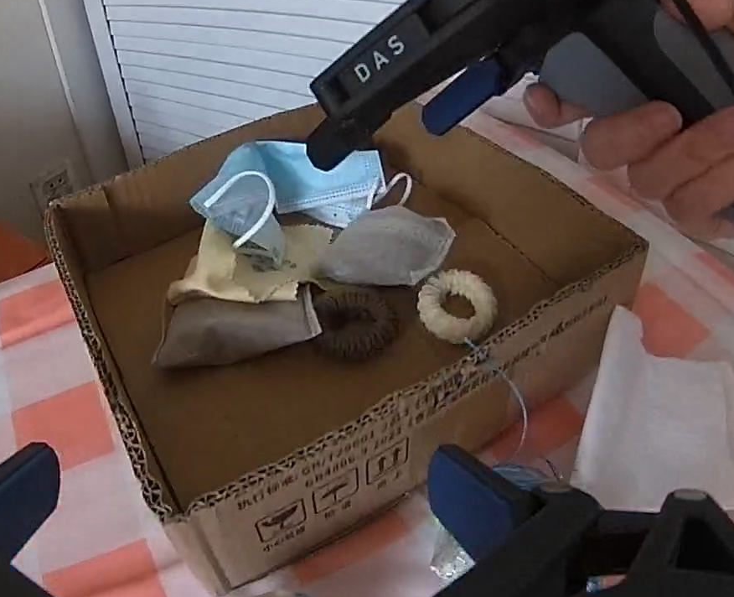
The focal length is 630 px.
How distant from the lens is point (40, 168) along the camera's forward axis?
0.902 m

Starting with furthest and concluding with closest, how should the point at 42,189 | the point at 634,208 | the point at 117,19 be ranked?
the point at 42,189 → the point at 117,19 → the point at 634,208

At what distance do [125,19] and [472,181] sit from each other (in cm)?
66.6

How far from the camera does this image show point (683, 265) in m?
0.391

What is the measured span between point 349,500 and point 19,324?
0.265 metres

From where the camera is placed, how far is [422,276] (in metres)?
0.330

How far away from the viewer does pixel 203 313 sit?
12.23 inches

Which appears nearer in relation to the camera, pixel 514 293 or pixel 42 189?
pixel 514 293

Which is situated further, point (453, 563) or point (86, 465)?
point (86, 465)

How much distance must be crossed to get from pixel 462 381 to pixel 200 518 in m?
0.111

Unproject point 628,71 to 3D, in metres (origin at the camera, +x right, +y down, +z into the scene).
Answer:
(0.090, -0.074, 0.187)

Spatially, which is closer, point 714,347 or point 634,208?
point 714,347

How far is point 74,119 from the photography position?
91.5cm

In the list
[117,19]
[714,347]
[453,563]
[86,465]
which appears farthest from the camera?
[117,19]

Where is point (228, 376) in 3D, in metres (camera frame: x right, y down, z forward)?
(-0.070, 0.040, 0.312)

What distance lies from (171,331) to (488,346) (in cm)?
16.2

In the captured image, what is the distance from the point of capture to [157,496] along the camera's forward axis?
197 millimetres

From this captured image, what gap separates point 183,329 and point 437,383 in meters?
0.140

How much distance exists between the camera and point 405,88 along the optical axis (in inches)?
7.91

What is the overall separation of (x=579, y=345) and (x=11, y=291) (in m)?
0.373

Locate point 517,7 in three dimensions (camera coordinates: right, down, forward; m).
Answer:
(0.051, -0.090, 0.178)

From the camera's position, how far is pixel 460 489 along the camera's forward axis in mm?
119

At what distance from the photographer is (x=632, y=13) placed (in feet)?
0.566
